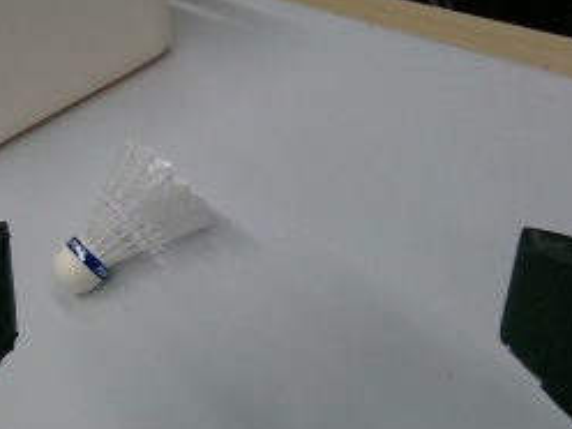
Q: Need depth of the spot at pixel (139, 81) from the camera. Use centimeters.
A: 38.5 centimeters
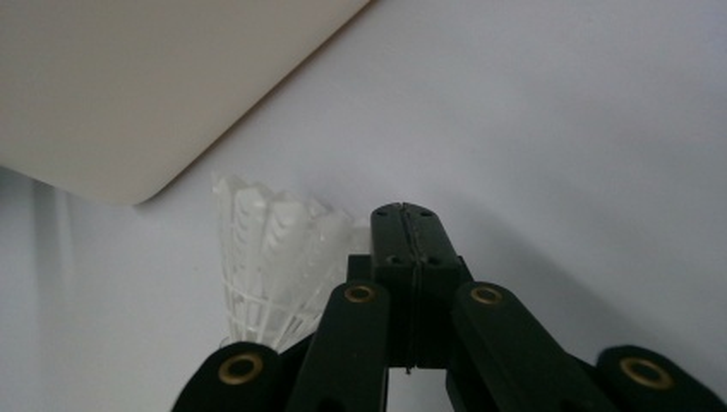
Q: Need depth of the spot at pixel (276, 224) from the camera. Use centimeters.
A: 16.3 centimeters
